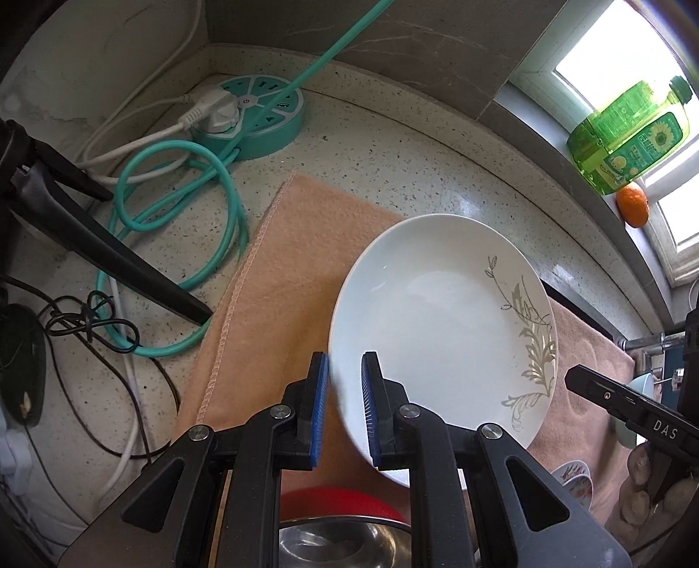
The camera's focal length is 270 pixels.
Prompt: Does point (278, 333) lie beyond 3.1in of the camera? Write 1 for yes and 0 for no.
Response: 1

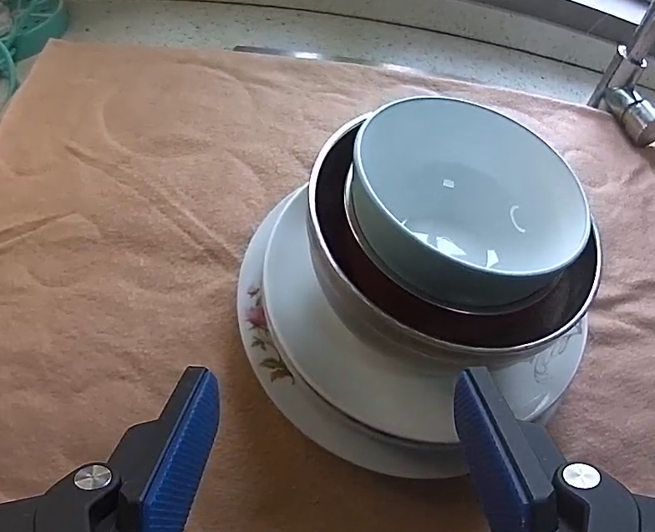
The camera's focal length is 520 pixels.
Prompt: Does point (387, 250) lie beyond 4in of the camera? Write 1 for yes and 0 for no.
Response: 1

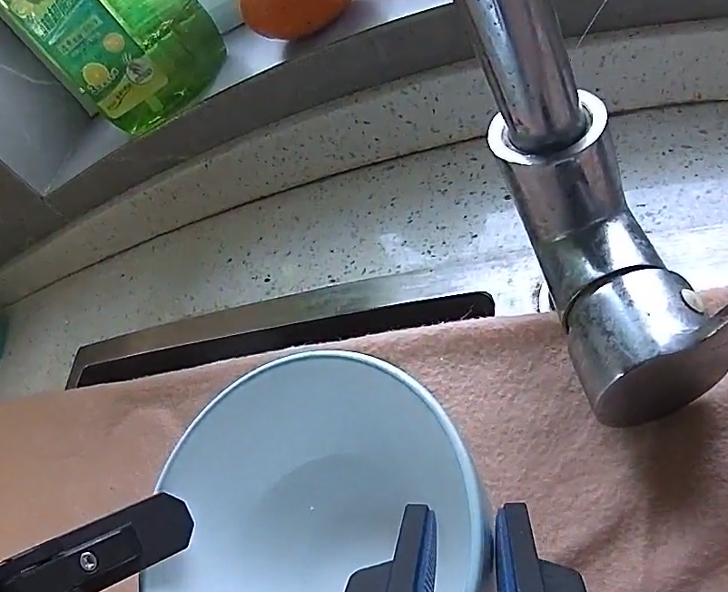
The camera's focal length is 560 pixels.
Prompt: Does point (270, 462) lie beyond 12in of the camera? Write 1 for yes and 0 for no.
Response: 0

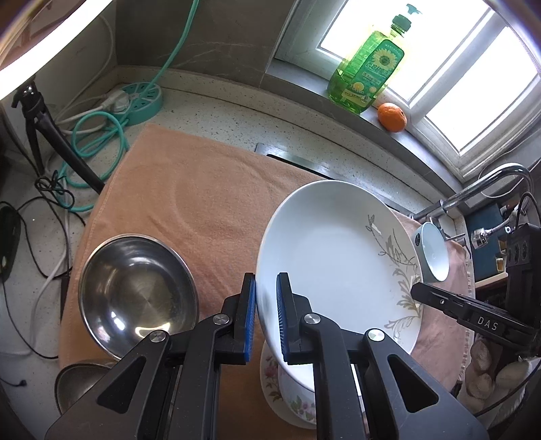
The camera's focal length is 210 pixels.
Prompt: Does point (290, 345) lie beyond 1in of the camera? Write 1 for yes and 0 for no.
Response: 1

